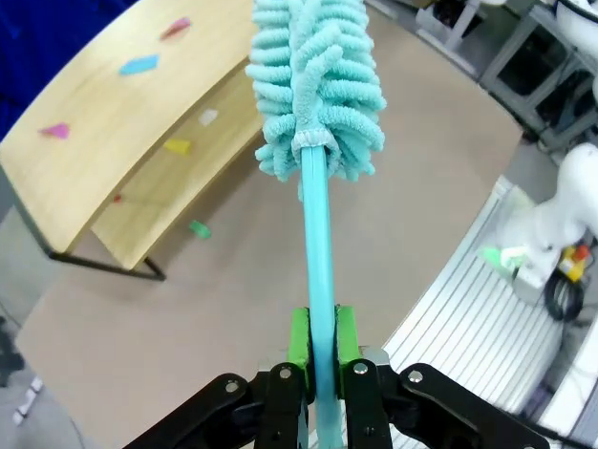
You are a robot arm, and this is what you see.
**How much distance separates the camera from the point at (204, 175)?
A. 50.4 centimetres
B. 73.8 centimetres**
A

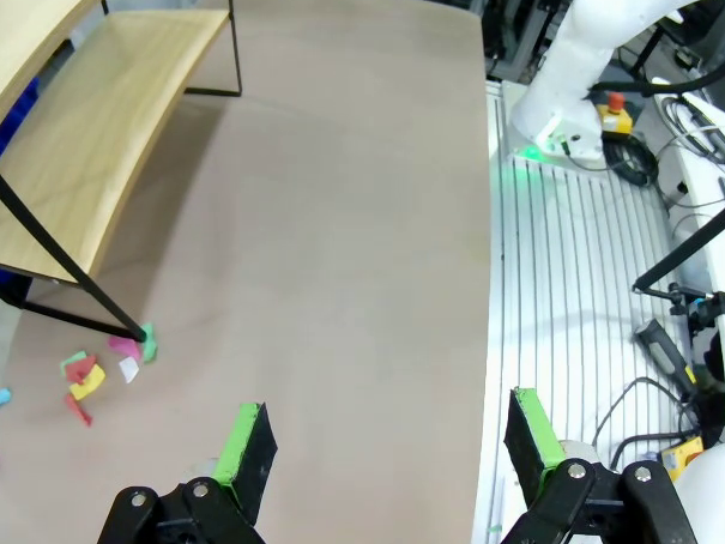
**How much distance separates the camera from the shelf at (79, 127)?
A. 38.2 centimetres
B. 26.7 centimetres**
A

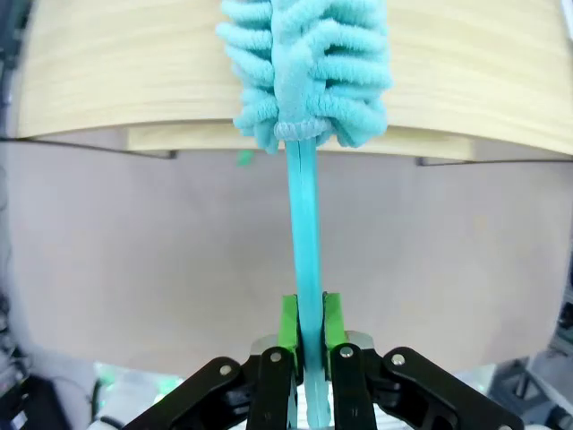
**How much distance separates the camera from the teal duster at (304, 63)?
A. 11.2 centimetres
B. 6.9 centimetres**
A

